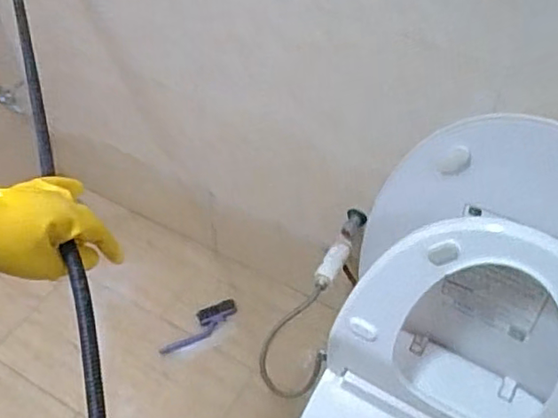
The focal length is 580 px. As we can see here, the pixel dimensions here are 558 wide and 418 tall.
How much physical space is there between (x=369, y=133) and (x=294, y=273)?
531 millimetres

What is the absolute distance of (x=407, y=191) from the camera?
77.3 cm

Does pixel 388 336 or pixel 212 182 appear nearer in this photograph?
pixel 388 336

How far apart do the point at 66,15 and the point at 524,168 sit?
106.8cm

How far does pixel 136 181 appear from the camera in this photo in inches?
66.34

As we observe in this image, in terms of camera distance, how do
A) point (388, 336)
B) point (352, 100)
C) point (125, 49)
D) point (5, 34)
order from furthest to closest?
point (5, 34) → point (125, 49) → point (352, 100) → point (388, 336)

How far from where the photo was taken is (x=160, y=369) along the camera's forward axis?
148.8cm

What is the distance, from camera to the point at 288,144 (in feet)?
4.536

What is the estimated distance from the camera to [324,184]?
1.377 metres

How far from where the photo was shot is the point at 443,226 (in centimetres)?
70.1

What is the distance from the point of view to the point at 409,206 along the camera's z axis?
79.2 centimetres

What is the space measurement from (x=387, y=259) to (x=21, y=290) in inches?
49.68

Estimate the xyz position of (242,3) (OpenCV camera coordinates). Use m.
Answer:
(-0.073, -0.415, 1.167)

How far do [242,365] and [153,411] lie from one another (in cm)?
24.0

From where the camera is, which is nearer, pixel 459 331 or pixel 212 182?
pixel 459 331

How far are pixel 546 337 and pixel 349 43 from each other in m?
0.634

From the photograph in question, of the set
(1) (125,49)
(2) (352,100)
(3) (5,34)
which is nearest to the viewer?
(2) (352,100)

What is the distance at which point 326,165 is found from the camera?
1.326m

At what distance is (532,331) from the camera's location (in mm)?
814

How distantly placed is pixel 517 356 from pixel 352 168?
0.544 metres

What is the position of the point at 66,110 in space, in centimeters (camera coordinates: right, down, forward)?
(-56.7, -26.4, 156.3)

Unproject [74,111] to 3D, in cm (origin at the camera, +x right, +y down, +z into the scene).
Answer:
(-54.6, -26.2, 156.3)

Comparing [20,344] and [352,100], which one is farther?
[20,344]
